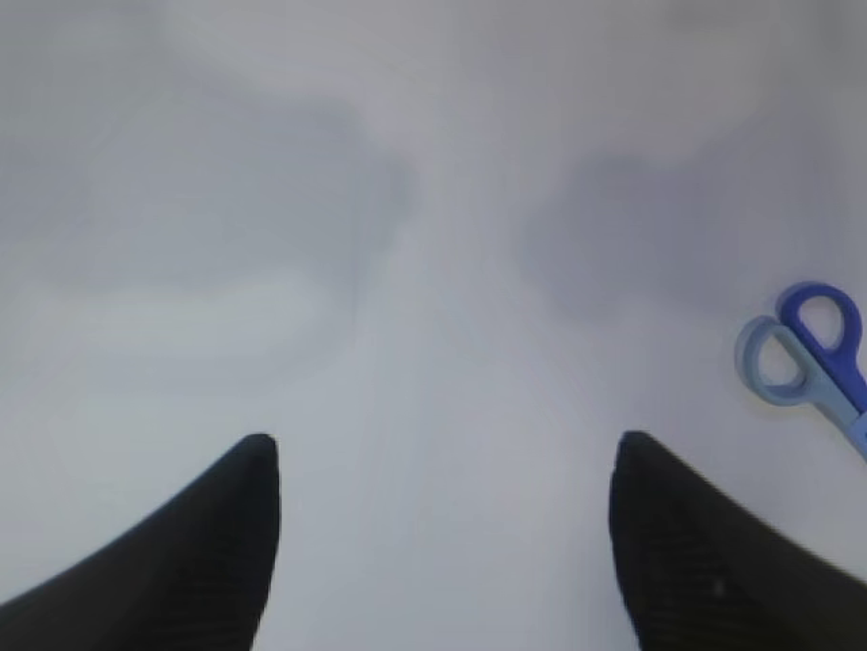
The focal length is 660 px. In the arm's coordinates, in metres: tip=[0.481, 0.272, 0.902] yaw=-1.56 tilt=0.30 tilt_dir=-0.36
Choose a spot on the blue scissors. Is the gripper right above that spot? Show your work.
Blue scissors: at (829, 380)
Spot straight below the gripper: (402, 356)
Error right in the picture ≈ 0.167 m
Error up in the picture ≈ -0.011 m
Picture right, in the arm's axes = (cos(yaw), sin(yaw)) = (cos(-1.56), sin(-1.56)) = (0.011, -1.000)
Picture up, in the arm's axes = (-sin(yaw), cos(yaw)) = (1.000, 0.011)
Move = error right × picture right + error up × picture up = 0.167 × (0.011, -1.000) + (-0.011) × (1.000, 0.011) = (-0.009, -0.167) m
Target = tip + move = (0.481, 0.272) + (-0.009, -0.167) = (0.472, 0.105) m
Length of the move = √((-0.009)² + (-0.167)²) = 0.167 m
Lined up (within 0.02 m)? 0.167 ≥ 0.02, so no
